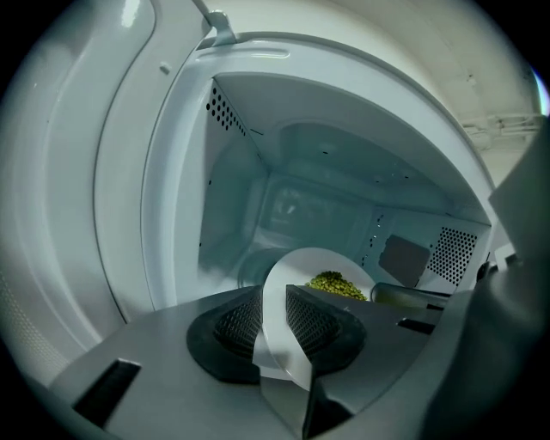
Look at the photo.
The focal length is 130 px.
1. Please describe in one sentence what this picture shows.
A wrist-mounted or hand-held gripper's camera looks into an open microwave oven, where the gripper's jaws are at a white plate holding a pile of small green pieces of food.
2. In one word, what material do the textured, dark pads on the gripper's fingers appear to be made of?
Rubber
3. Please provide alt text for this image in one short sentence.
A gripper holds a white plate of green food at an open microwave.
4. Report the depth value at the white plate near (x=293, y=257). [meters]
0.139 m
